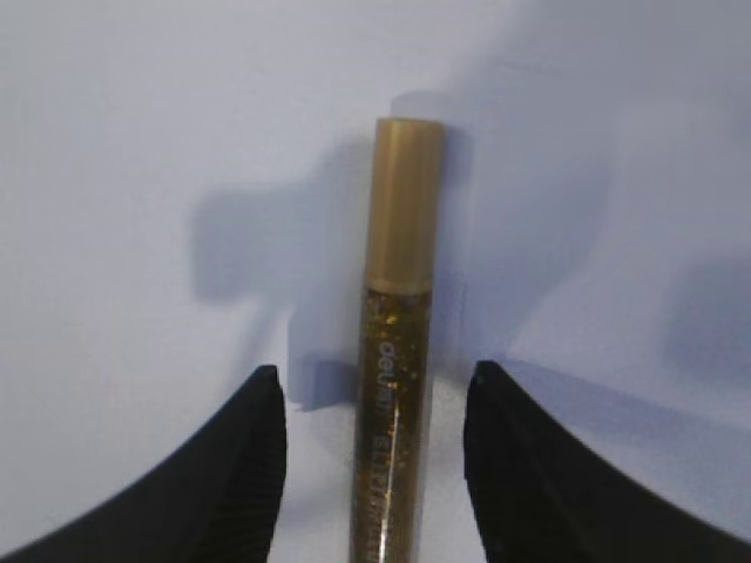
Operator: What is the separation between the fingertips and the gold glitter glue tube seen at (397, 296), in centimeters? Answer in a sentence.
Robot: From the fingertips, the distance to the gold glitter glue tube seen at (397, 296) comes to 2.3 cm.
